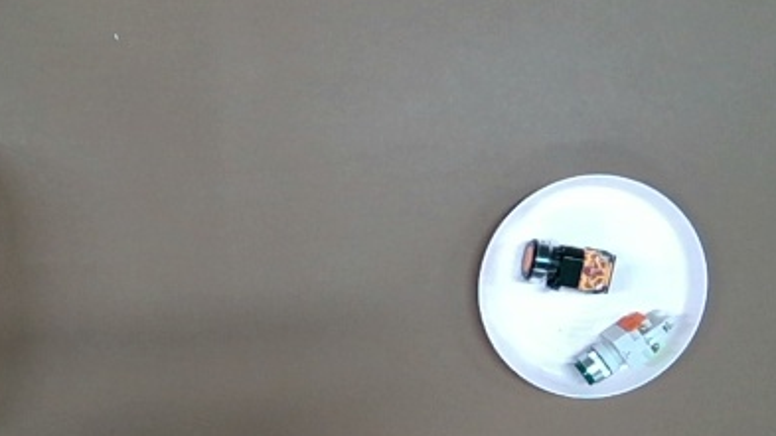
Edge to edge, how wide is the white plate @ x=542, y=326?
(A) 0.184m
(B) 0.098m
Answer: (A)
